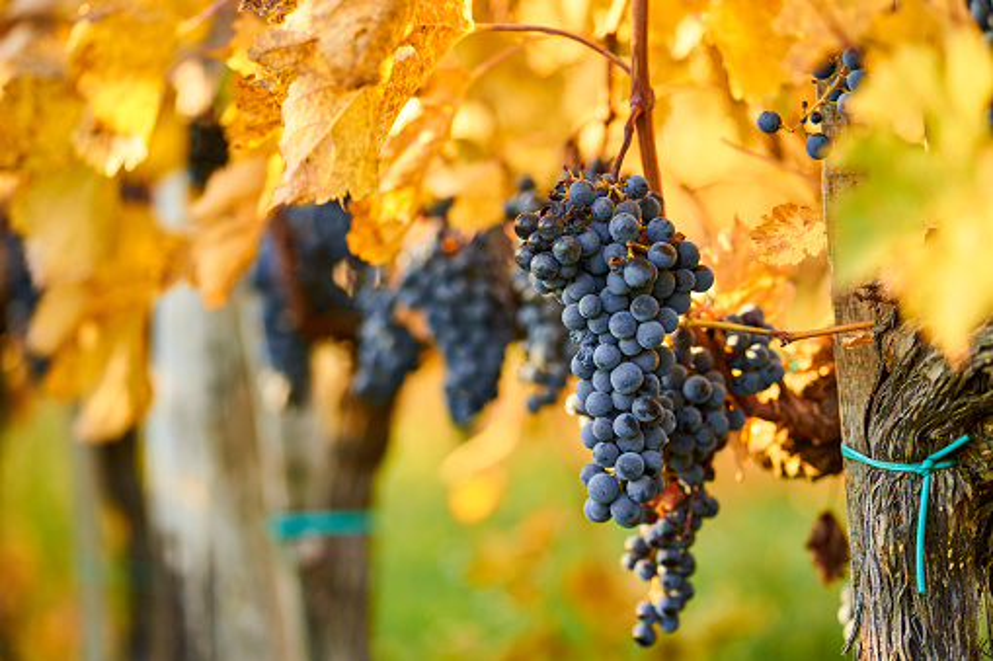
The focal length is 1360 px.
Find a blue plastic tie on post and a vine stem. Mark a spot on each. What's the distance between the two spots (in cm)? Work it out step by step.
Blue plastic tie on post: at (925, 490), depth ≈ 63.0 cm
Vine stem: at (781, 334), depth ≈ 66.1 cm
Offset across the image ≈ 9.4 cm
Depth offset = 66.1 − 63.0 = 3.1 cm
Straight-line distance = √(offset across the image² + depth offset²) = √(9.4² + 3.1²) = 9.9 cm
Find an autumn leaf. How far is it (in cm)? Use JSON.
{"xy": [119, 82], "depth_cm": 82.0}
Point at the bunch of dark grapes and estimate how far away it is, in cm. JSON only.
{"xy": [617, 324], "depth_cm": 62.2}
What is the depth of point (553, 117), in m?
1.149
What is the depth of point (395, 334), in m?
1.159
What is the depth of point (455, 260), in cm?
98.5
